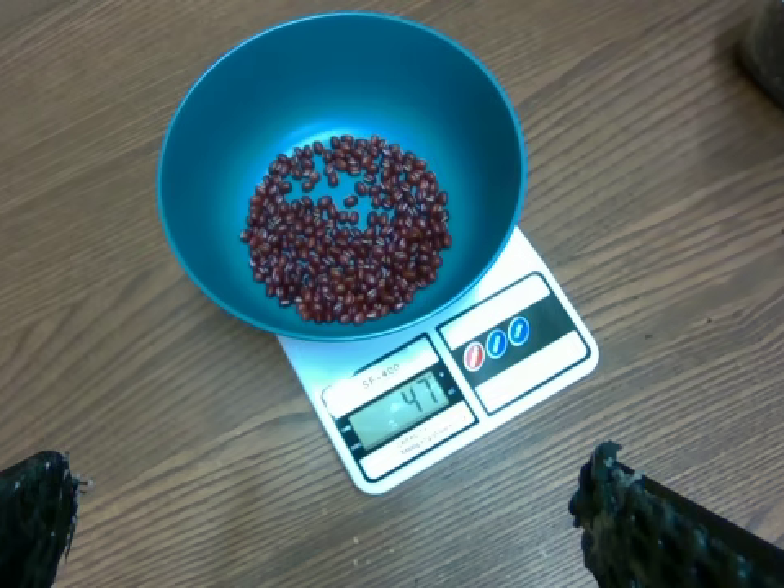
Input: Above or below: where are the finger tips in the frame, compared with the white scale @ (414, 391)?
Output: below
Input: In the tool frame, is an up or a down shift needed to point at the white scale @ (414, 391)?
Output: down
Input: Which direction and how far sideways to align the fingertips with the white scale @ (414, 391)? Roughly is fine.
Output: right: 4 cm
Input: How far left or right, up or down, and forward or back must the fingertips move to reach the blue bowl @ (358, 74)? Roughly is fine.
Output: right: 1 cm, up: 5 cm, forward: 24 cm
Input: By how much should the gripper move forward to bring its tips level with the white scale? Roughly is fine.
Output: 17 cm
